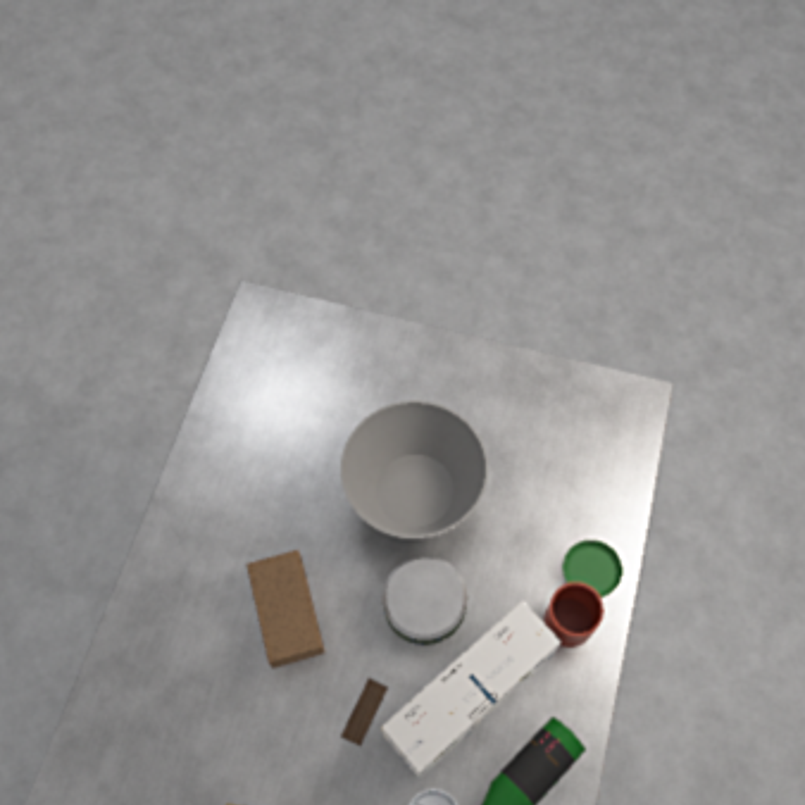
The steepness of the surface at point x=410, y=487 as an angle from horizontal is 0 deg.
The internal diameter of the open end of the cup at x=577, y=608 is 48 mm.
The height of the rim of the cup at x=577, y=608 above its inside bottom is 53 mm.
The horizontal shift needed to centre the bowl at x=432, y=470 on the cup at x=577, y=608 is 213 mm.
